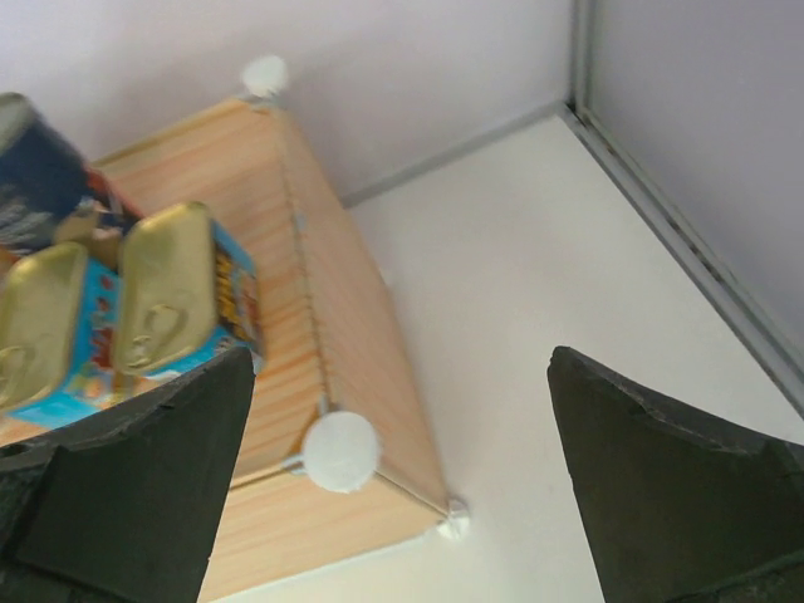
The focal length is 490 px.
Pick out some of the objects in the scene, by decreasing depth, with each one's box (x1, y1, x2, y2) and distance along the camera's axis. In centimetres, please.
wooden box: [98, 100, 447, 600]; 27.7 cm
dark blue can: [0, 93, 139, 256]; 27.7 cm

